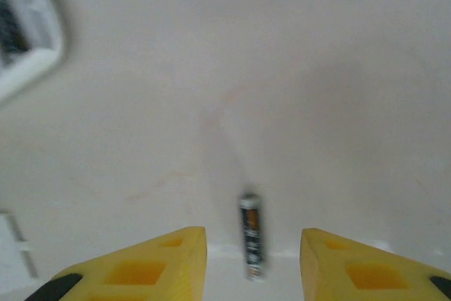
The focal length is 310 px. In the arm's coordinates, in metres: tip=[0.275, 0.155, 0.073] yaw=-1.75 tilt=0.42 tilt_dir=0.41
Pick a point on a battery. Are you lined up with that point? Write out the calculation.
Battery: at (249, 202)
Spot straight below the gripper: (281, 186)
Offset right in the image ≈ -0.015 m
Offset up in the image ≈ -0.008 m
Image right, in the arm's axes = (cos(yaw), sin(yaw)) = (cos(-1.75), sin(-1.75)) = (-0.178, -0.984)
Image up, in the arm's axes = (-sin(yaw), cos(yaw)) = (0.984, -0.178)
Move = offset right × image right + offset up × image up = -0.015 × (-0.178, -0.984) + (-0.008) × (0.984, -0.178) = (-0.005, 0.016) m
New position = tip + move = (0.275, 0.155) + (-0.005, 0.016) = (0.270, 0.171) m
Length of the move = √((-0.005)² + 0.016²) = 0.017 m
Lined up (within 0.02 m)? 0.017 < 0.02, so yes
